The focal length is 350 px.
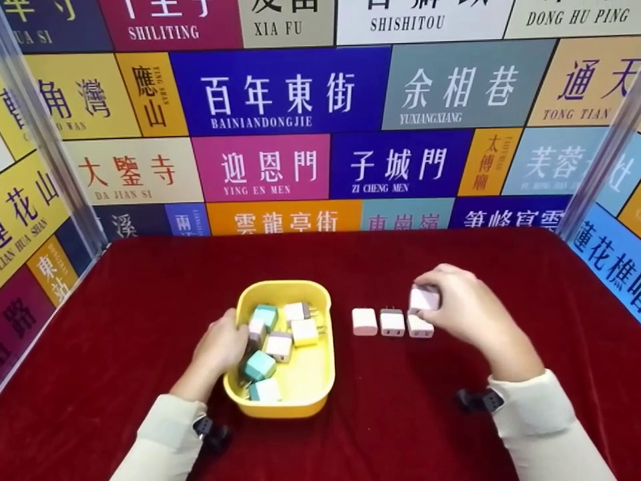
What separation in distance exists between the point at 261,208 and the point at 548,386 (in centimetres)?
65.6

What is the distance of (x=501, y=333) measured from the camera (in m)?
0.417

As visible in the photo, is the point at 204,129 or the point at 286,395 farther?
the point at 204,129

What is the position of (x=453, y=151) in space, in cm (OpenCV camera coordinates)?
(29.2, -19.6, 79.9)

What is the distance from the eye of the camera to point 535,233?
0.874m

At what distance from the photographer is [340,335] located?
631 mm

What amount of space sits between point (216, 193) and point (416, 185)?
475mm

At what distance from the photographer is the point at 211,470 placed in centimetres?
45.4

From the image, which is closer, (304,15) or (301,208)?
(304,15)

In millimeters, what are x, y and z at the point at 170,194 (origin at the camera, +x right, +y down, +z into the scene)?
(-360, -110, 824)

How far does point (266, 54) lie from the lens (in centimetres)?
64.8

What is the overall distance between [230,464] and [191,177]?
0.591 meters

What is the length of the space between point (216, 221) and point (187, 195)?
0.096 m

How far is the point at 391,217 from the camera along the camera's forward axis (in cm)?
89.2

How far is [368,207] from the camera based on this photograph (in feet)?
2.878

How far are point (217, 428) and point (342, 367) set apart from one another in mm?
214

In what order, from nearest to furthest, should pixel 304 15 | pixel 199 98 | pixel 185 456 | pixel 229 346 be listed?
pixel 185 456
pixel 229 346
pixel 304 15
pixel 199 98

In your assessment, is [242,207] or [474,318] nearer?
[474,318]

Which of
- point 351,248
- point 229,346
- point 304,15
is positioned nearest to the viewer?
point 229,346

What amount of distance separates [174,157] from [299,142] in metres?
0.283

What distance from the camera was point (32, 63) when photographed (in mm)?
633

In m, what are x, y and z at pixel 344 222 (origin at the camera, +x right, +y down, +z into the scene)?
(0.058, -0.046, 0.891)

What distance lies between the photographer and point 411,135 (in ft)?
2.540
